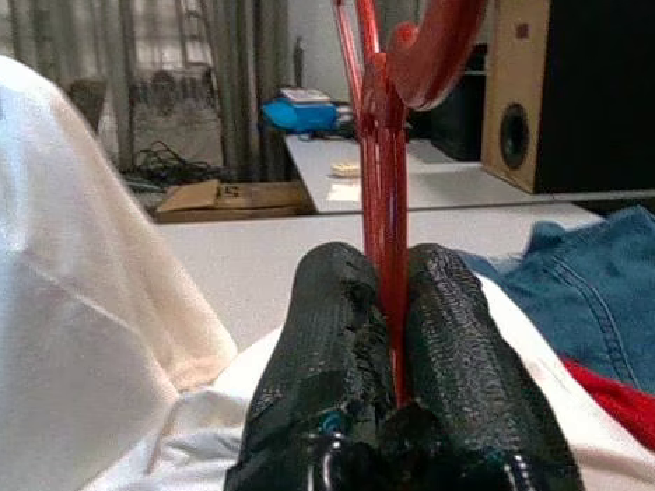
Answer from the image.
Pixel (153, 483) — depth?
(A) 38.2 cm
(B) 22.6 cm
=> B
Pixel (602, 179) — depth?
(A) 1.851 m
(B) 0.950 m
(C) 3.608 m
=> B
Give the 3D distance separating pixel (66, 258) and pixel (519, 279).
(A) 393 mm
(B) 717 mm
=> A
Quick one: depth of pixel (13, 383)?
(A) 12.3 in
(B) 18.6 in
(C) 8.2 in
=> C
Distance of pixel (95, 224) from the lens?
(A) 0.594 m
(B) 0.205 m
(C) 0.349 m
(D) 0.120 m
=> B
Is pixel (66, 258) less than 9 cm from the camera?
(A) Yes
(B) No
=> B
